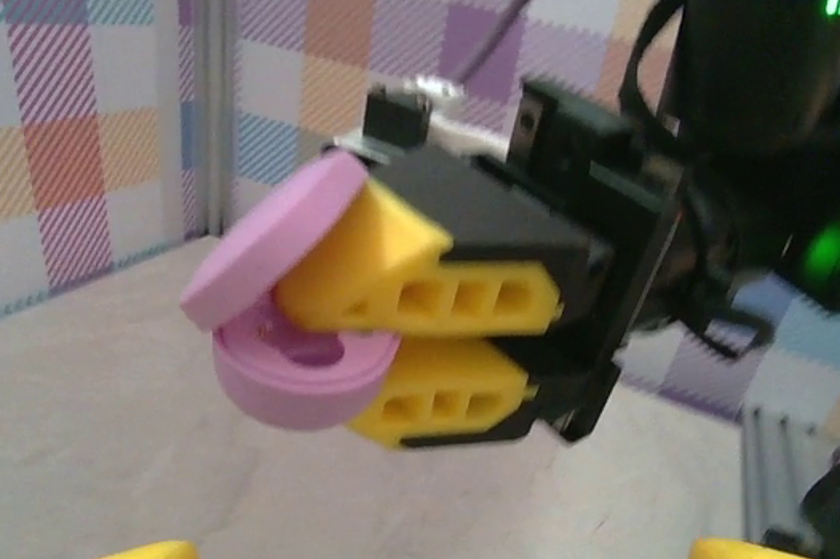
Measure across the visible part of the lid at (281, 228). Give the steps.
Real span ≈ 4.8 cm
Endpoints: (192, 318), (354, 156)
Span in pixels = √((354 − 192)² + (318 − 156)²) = 229 px
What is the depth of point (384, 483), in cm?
50.7
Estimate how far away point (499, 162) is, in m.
0.19
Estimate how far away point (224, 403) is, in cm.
55.5
